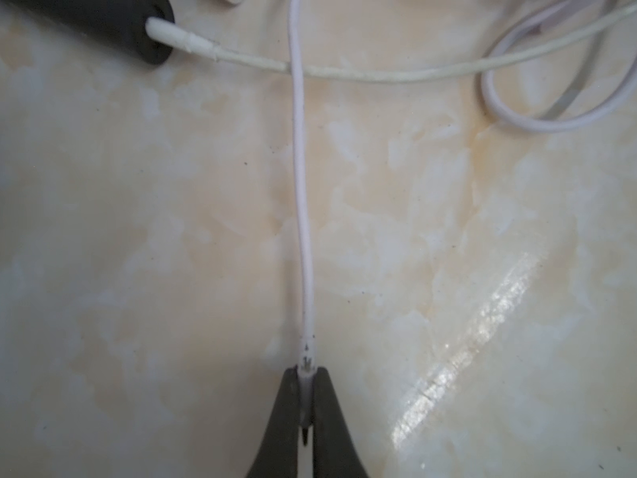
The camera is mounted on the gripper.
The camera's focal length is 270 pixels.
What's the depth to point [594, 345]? 0.106 metres
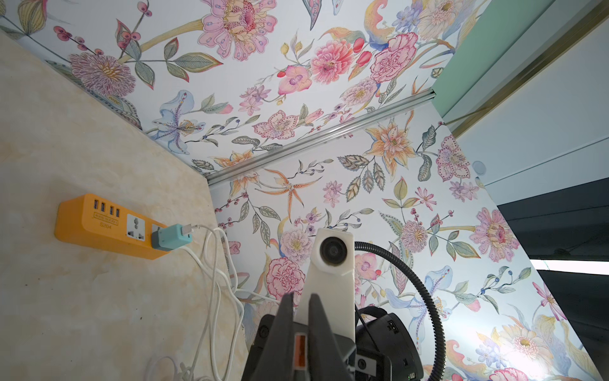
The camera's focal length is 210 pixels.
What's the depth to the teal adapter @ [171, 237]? 0.339 metres
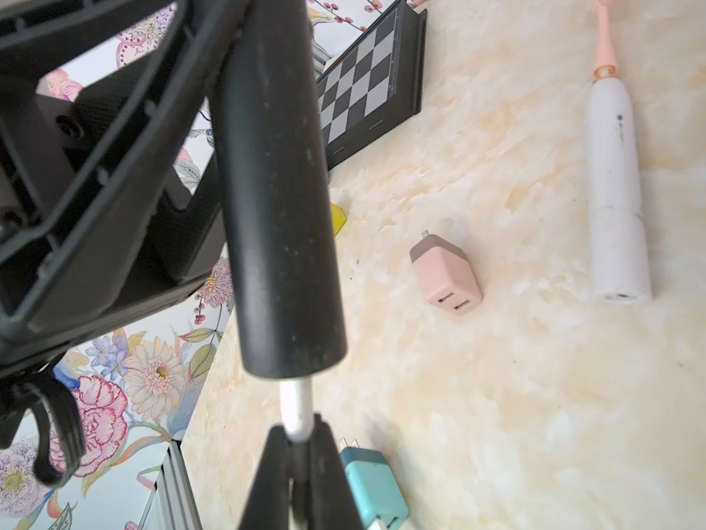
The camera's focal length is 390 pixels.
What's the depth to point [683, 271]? 0.221 metres
